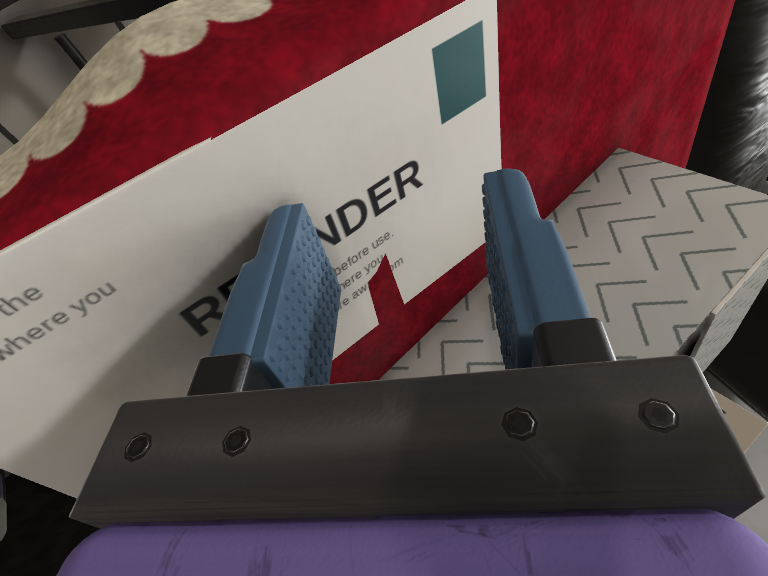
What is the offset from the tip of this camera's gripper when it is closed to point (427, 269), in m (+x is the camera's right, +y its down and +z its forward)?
(0.013, 0.007, 0.053)

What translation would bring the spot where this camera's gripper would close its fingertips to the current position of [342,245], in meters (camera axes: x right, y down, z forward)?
(-0.020, 0.001, 0.017)

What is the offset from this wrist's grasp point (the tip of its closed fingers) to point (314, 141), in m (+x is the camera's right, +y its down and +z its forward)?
(-0.025, -0.026, -0.010)

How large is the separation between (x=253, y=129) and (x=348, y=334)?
8.9cm

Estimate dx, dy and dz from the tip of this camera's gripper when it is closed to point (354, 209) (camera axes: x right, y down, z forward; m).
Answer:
(-0.015, -0.011, 0.012)

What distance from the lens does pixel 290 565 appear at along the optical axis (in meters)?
0.05

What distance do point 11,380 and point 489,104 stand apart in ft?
0.54

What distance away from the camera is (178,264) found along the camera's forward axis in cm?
11.5

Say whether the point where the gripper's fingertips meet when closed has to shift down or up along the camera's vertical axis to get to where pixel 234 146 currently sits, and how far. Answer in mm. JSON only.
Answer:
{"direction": "up", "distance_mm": 20}

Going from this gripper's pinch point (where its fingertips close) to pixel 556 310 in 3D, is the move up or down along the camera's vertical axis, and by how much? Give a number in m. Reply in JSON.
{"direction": "down", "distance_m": 0.019}

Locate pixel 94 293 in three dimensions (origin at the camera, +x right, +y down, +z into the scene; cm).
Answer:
(-7.1, 0.1, 10.5)

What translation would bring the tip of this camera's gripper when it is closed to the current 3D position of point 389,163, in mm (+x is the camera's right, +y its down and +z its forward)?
(-4, -26, 11)

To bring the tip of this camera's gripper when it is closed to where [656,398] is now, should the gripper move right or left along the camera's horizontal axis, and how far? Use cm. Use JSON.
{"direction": "right", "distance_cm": 3.1}

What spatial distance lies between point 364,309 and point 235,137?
0.08 meters

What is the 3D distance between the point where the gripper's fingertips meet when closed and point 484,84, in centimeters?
6.5

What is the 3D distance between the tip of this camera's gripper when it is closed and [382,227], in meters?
0.03

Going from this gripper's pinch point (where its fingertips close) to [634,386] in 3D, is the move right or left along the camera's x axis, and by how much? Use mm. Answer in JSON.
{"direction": "right", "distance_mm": 29}

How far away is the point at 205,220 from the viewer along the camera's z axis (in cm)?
11.3

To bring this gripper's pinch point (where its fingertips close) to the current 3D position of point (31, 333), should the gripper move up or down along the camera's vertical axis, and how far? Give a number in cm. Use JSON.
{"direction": "down", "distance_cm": 2.6}

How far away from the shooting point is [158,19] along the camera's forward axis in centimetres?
12.7
